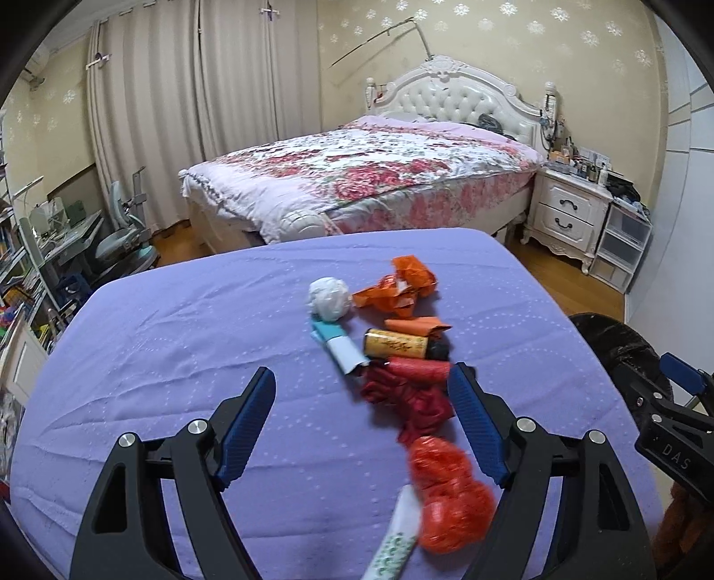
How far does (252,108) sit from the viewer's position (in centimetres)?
207.0

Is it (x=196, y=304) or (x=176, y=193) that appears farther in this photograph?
(x=176, y=193)

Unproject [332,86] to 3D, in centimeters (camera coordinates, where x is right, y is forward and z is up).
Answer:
(-33.7, 248.9, 251.7)

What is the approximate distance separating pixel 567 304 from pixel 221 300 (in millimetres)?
1518

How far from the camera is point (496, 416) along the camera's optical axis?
0.248 feet

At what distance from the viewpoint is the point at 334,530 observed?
12.3 cm

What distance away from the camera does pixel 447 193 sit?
0.78 meters

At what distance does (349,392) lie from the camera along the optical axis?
0.20 meters

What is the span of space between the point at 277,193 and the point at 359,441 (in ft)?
1.78

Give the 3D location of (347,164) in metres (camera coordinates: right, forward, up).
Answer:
(-0.040, 0.774, 0.418)

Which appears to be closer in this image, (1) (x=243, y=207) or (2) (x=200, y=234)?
(1) (x=243, y=207)

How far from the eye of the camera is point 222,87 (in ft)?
5.68

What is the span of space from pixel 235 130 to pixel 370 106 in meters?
1.39

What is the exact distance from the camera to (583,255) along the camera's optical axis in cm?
129.0

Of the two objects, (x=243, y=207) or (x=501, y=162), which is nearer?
(x=243, y=207)

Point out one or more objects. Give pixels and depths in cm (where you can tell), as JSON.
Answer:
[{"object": "yellow roll", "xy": [397, 344], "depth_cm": 21.4}, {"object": "orange-red plastic bag", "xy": [451, 495], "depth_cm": 10.6}, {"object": "floral bed", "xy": [366, 174], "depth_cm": 66.0}, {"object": "white-and-green stick wrapper", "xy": [393, 544]}, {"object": "teal-and-white packet", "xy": [337, 346], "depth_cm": 21.8}, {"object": "white nightstand", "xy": [567, 210], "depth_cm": 125.0}]

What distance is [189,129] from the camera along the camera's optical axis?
1763mm
